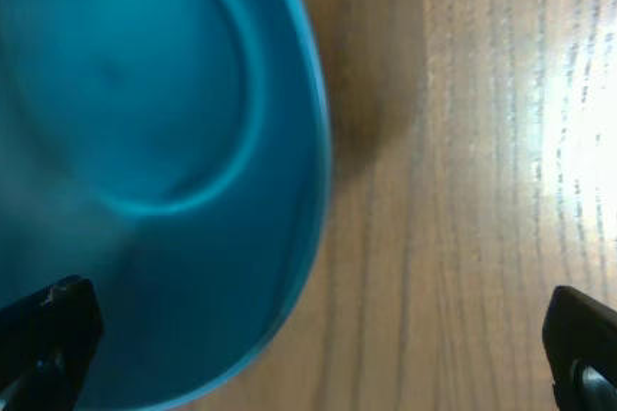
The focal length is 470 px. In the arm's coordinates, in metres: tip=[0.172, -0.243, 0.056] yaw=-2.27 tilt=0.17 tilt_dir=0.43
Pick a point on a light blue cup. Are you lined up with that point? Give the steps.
Light blue cup: at (94, 121)
Where the gripper would land: (347, 183)
Offset right in the image ~ -0.092 m
Offset up in the image ~ 0.016 m
Image right, in the arm's axes = (cos(yaw), sin(yaw)) = (cos(-2.27), sin(-2.27)) = (-0.644, -0.765)
Image up, in the arm's axes = (-sin(yaw), cos(yaw)) = (0.765, -0.644)
Move = offset right * image right + offset up * image up = -0.092 * (-0.644, -0.765) + 0.016 * (0.765, -0.644) = (0.071, 0.060) m
Target = tip + move = (0.172, -0.243) + (0.071, 0.060) = (0.243, -0.183) m
Length of the move = sqrt(0.071**2 + 0.060**2) = 0.093 m
Lined up (within 0.02 m)? 0.093 >= 0.02, so no
